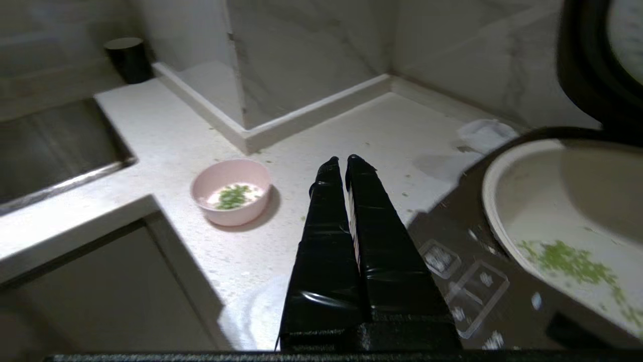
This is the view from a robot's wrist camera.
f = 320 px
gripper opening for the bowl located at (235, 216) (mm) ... 119
